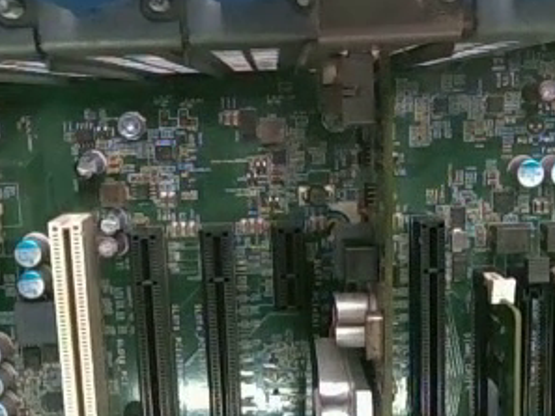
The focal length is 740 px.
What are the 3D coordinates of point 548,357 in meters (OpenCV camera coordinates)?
(0.083, 0.046, 0.222)

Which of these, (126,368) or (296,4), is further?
(126,368)

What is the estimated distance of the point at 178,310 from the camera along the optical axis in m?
0.221

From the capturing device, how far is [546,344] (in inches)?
8.71

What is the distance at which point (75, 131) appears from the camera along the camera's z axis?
0.214m

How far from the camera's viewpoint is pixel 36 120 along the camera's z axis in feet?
0.700

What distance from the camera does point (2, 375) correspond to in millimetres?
220

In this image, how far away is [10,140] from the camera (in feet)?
0.702

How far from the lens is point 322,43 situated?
0.352 ft

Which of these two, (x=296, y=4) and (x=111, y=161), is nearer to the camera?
(x=296, y=4)

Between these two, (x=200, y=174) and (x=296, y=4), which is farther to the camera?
(x=200, y=174)

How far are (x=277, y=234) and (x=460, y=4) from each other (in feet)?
0.394

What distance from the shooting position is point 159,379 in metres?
0.223

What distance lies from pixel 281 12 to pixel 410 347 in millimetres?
141

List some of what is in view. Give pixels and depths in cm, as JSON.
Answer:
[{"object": "motherboard", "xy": [219, 181], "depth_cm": 21.6}]

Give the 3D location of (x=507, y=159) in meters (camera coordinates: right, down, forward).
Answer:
(0.068, -0.014, 0.215)

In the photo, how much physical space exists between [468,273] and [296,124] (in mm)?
68

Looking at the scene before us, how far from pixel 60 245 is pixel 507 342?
0.129 metres
